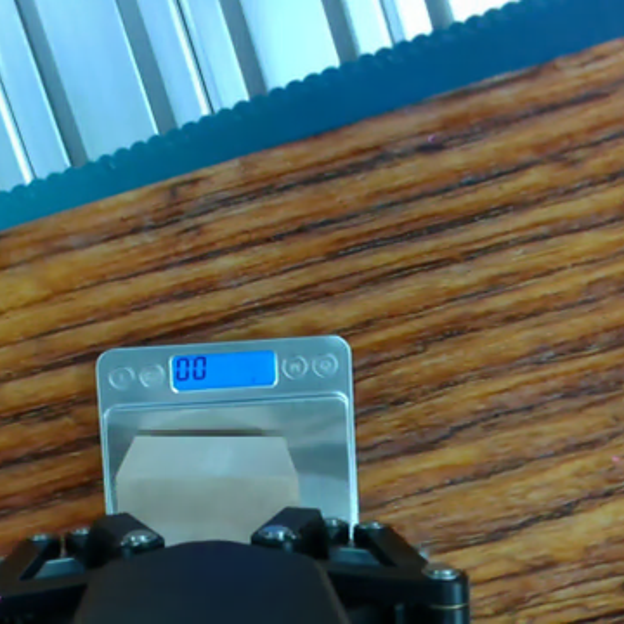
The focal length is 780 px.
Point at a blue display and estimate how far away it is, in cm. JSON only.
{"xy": [224, 368], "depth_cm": 32.2}
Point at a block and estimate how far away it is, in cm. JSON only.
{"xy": [205, 472], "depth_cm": 24.0}
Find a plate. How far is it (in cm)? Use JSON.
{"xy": [325, 432], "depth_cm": 32.3}
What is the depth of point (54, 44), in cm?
32.4
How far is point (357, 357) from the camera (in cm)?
33.4
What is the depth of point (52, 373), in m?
0.334
